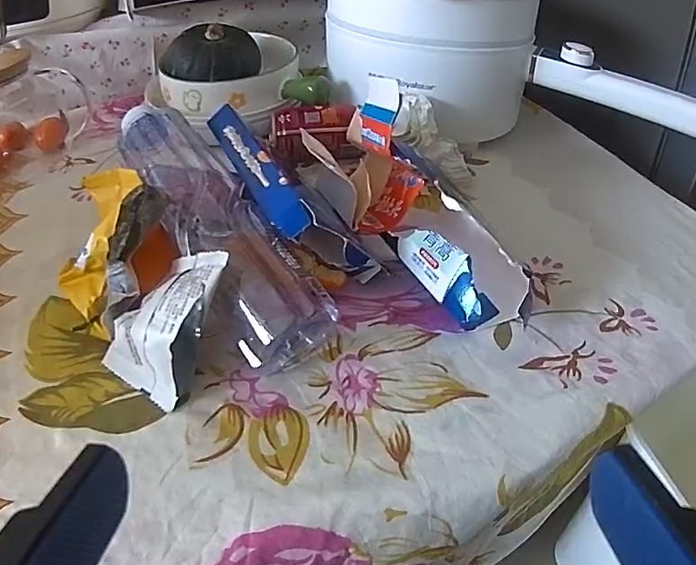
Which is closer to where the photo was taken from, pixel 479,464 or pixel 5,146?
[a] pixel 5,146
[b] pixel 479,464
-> b
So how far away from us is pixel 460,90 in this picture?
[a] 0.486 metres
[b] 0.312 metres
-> a
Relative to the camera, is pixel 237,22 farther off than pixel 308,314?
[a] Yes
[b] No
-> a
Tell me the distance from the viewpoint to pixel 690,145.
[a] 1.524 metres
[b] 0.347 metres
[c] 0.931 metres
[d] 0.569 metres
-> d
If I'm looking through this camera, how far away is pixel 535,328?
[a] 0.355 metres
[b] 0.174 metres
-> a
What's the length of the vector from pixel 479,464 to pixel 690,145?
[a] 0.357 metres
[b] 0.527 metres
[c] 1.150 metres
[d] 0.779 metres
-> b
